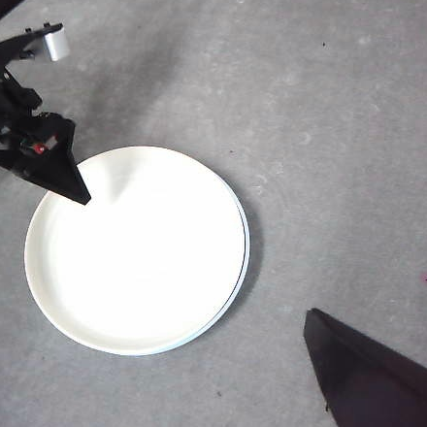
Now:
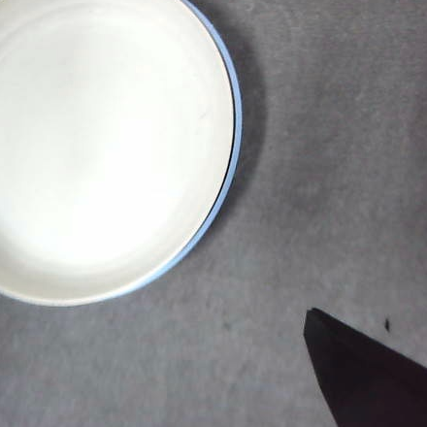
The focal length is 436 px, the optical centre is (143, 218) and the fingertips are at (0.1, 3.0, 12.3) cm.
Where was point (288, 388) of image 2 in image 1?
out of view
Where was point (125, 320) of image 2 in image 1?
[145, 379]
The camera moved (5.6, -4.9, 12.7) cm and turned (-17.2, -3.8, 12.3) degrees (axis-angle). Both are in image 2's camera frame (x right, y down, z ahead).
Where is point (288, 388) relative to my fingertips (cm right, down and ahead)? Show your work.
Match in image 1: out of view, so can't triangulate
Depth by eye ≈ 24.0 cm
Right of the camera = (x − centre x) × depth ÷ focal length = (288 − 143) × 24.0 ÷ 436 = 8.0 cm
Down from the camera = (y − centre y) × depth ÷ focal length = (388 − 218) × 24.0 ÷ 436 = 9.4 cm
From the fingertips = (right, down, depth) − fingertips = (8.0, 9.4, 24.0) − (0.1, 3.0, 12.3) = (7.9, 6.4, 11.7) cm
Between the fingers? no
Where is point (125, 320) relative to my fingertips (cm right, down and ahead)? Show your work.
Match in image 1: (145, 379)
Lens distortion: small
Corrected for the turn = (145, 379) rotated by (17.2, 3.8, -12.3) degrees = (192, 236)
Parallax in y = 236 − 320 = -84 px
Pixels from centre = 236 − 218 = 18 px
Depth = (focal length × move down − pixels from centre × move ahead) ÷ parallax = (436 × (-4.9) − 18 × 12.7) ÷ (-84) = (-2136.4 − 228.6) ÷ (-84) = -2365 ÷ (-84) = 28.2 cm
Right of the camera = (x − centre x) × depth ÷ focal length = (125 − 143) × 28.2 ÷ 436 = -1.2 cm
Down from the camera = (y − centre y) × depth ÷ focal length = (320 − 218) × 28.2 ÷ 436 = 6.6 cm
From the fingertips = (right, down, depth) − fingertips = (-1.2, 6.6, 28.2) − (0.1, 3.0, 12.3) = (-1.3, 3.6, 15.9) cm
Between the fingers? no
